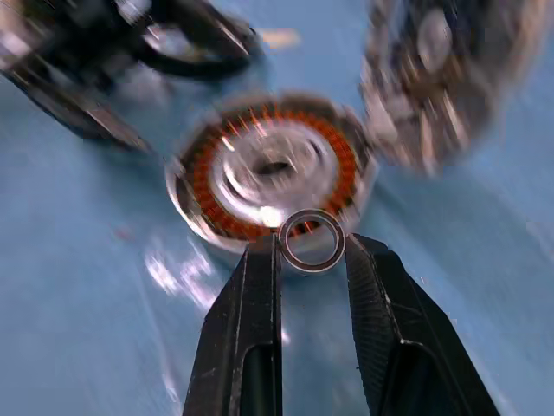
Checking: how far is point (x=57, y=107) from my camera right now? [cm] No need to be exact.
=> approx. 16 centimetres
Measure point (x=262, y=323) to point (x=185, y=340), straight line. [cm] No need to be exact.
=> approx. 10 centimetres
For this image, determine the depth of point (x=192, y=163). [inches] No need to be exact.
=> approx. 6 inches
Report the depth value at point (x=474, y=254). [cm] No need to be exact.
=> approx. 15 centimetres
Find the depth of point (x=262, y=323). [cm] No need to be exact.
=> approx. 6 centimetres
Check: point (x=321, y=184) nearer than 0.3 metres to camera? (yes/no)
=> yes
